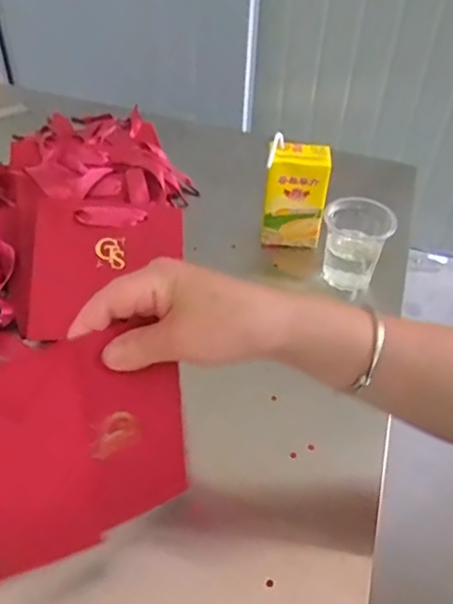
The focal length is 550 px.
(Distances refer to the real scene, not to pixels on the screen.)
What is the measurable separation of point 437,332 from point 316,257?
0.304 meters

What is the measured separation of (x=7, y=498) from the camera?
0.321m

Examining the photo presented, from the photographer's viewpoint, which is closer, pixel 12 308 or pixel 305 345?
pixel 305 345

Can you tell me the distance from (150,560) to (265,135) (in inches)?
62.47

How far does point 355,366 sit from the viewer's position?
0.345 metres

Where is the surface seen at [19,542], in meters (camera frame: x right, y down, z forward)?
(-0.124, 0.144, 0.329)

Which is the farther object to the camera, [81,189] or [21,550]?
[81,189]

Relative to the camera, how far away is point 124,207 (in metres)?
0.557

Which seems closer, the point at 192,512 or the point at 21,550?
the point at 21,550

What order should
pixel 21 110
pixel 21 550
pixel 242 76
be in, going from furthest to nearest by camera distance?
1. pixel 242 76
2. pixel 21 110
3. pixel 21 550

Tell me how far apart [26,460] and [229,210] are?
448mm

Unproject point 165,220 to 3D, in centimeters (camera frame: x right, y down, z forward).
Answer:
(-6.1, -8.1, 56.2)

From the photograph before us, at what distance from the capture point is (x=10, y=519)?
324mm

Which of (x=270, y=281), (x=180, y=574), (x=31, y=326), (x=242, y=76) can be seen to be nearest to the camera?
(x=180, y=574)

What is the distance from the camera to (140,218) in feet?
1.824

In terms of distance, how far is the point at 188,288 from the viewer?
31.9cm

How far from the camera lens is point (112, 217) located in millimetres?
550

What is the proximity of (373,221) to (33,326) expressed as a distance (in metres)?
0.353

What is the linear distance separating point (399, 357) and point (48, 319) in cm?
32.8

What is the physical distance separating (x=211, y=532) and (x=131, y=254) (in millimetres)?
273

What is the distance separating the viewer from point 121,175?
588 millimetres

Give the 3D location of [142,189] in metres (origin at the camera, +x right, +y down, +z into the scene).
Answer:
(-0.085, -0.114, 0.572)

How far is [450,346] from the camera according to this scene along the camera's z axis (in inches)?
13.58
